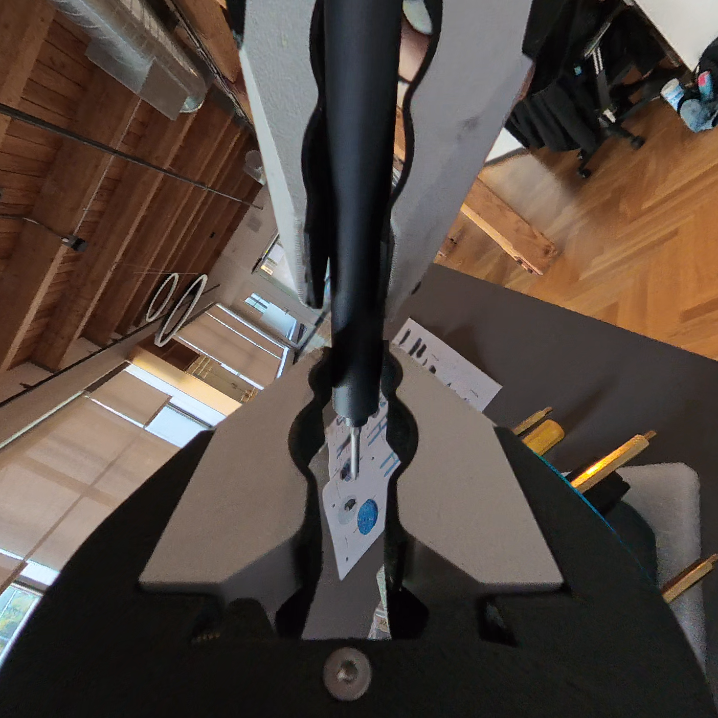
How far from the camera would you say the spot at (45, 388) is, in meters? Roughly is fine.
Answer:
Roughly 4.6m
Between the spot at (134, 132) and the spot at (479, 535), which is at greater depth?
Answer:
The spot at (134, 132)
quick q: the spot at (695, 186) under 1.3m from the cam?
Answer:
No
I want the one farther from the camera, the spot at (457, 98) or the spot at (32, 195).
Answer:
The spot at (32, 195)
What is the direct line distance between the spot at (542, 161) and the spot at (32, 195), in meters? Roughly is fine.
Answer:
Roughly 4.6m
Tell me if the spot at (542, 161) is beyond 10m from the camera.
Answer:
No
